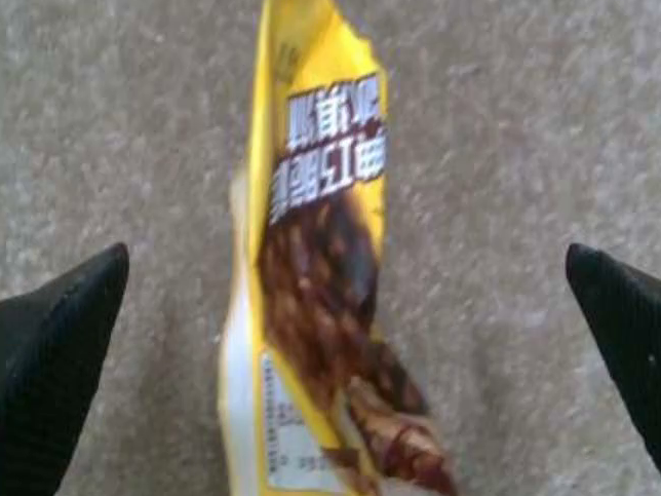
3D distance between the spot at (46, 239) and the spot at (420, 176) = 128 millimeters
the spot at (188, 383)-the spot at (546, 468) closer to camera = the spot at (188, 383)
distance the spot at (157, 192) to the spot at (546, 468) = 162 millimeters
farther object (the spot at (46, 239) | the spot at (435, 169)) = the spot at (435, 169)
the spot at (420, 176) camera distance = 189 millimeters
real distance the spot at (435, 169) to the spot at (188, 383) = 107 millimeters
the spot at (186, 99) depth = 164 millimeters
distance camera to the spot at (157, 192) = 158 millimeters
